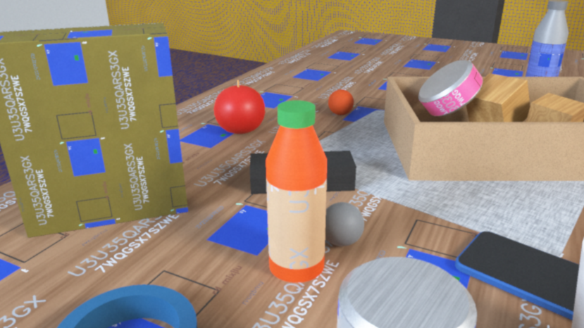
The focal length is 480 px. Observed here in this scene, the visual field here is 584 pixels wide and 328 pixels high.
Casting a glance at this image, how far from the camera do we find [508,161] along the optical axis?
582mm

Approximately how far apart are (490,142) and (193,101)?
0.524 metres

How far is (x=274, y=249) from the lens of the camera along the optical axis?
1.386 feet

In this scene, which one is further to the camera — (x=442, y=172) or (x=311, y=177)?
(x=442, y=172)

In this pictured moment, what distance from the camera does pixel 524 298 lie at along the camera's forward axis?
403 millimetres

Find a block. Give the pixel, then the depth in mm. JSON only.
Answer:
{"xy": [500, 100], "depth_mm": 630}

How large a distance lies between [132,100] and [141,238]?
0.456 feet

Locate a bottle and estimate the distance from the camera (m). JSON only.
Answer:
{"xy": [296, 196], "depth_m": 0.388}

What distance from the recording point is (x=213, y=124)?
770 millimetres

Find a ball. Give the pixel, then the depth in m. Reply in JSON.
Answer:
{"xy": [341, 102], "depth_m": 0.778}

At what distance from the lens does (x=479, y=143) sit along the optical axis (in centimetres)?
57.2

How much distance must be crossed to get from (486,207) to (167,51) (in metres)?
0.379

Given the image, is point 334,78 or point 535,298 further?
point 334,78

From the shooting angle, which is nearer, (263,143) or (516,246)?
(516,246)

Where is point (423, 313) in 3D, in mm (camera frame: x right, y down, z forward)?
(61, 69, 223)

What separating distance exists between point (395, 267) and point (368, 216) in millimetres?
272

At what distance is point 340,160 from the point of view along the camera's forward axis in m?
0.575

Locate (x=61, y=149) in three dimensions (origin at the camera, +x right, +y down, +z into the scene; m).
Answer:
(-0.221, -0.014, 0.464)

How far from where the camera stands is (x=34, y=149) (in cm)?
45.6

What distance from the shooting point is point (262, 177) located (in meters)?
0.559
